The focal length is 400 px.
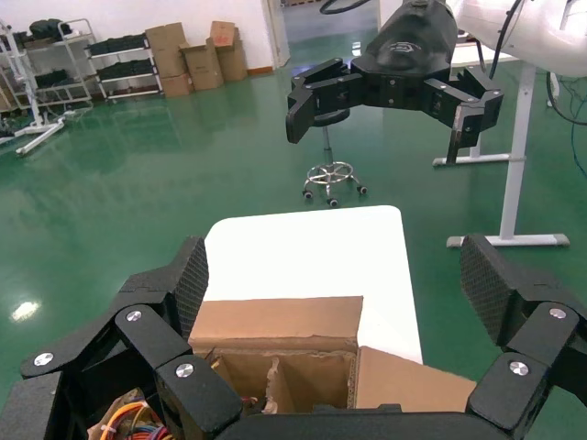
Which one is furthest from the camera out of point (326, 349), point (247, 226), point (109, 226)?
point (109, 226)

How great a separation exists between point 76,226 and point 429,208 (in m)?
2.239

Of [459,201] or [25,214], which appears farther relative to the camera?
[25,214]

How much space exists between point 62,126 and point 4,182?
4.202 feet

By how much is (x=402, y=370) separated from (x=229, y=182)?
256.0 centimetres

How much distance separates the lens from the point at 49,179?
337.7 centimetres

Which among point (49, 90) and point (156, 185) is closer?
point (156, 185)

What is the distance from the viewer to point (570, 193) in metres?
2.001

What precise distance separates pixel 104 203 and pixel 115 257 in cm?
71.4

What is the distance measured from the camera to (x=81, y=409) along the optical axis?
0.097m

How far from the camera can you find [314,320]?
1.559 ft

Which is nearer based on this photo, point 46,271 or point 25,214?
point 46,271

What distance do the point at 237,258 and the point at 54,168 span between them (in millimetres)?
3245

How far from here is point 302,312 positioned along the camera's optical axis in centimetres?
50.1

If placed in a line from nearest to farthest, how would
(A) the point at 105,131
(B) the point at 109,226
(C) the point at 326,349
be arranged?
1. (C) the point at 326,349
2. (B) the point at 109,226
3. (A) the point at 105,131

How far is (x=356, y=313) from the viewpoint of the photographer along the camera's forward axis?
1.599 feet

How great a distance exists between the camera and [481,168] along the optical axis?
7.789 feet

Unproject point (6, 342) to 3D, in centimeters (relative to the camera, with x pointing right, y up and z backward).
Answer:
(-134.2, -57.5, -189.6)

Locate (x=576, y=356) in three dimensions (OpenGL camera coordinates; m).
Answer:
(0.070, -0.034, -0.095)

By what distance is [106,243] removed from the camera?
8.080 ft

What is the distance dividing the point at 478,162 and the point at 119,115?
12.610 ft

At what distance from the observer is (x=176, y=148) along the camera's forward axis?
11.591ft

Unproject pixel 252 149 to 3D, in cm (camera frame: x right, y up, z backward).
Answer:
(-32.9, 57.2, -328.5)
